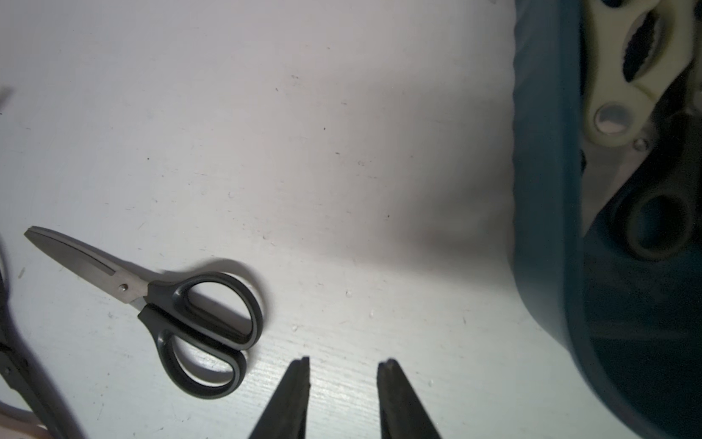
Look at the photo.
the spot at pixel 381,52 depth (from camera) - 16 cm
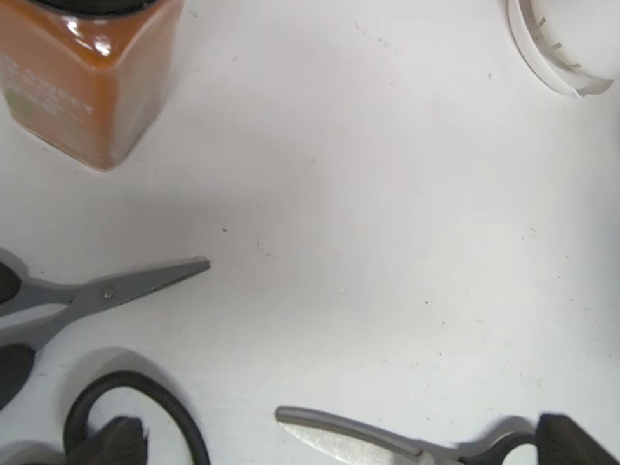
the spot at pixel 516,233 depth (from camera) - 27 cm
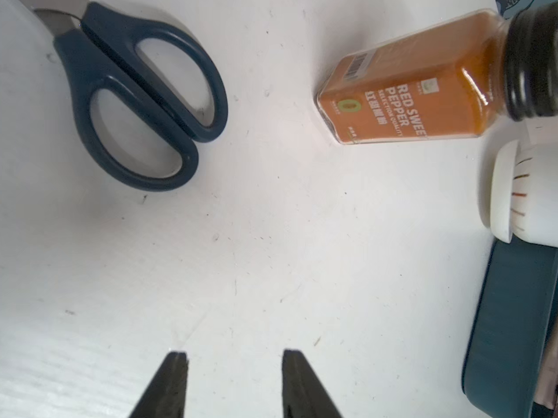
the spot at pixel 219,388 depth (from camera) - 17 cm
